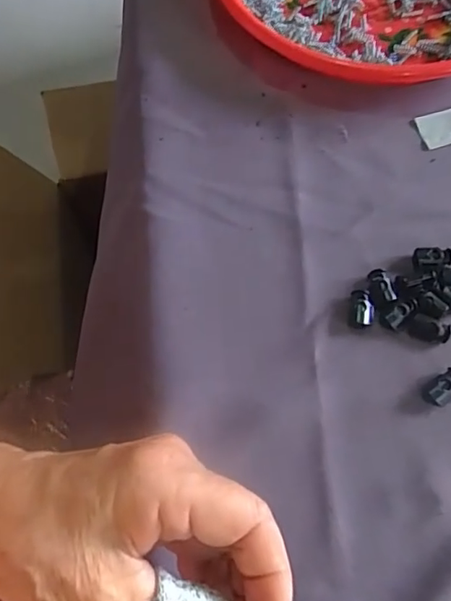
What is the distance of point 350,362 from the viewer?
286 mm

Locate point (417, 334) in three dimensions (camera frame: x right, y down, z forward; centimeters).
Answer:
(10.3, 1.8, 28.7)

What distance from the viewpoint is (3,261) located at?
62.4 centimetres

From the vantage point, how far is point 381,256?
1.017 feet

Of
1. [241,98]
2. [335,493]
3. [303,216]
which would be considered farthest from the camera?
[241,98]

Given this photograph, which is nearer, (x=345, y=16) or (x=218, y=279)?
(x=218, y=279)

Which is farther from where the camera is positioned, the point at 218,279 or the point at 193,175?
the point at 193,175

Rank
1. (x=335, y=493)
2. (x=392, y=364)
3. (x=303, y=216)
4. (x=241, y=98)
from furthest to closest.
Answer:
(x=241, y=98)
(x=303, y=216)
(x=392, y=364)
(x=335, y=493)

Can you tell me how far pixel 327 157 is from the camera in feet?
1.100

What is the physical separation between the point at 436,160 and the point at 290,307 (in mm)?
137

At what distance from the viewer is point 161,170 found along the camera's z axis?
1.109ft

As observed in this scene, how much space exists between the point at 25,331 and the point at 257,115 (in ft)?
1.247

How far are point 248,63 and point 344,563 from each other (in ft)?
1.020

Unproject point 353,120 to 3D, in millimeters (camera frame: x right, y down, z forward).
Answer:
(84, -118, 349)

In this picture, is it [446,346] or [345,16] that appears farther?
[345,16]

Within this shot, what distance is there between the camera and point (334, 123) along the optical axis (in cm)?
34.8

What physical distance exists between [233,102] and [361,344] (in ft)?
0.604

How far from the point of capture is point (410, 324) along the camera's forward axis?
0.288 m

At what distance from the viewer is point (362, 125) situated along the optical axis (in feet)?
1.135

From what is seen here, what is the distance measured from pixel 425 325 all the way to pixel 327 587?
0.449 ft

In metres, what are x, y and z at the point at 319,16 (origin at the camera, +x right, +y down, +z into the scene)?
(0.066, -0.201, 0.375)

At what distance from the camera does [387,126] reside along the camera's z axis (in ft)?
1.128

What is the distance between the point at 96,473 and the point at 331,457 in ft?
0.404
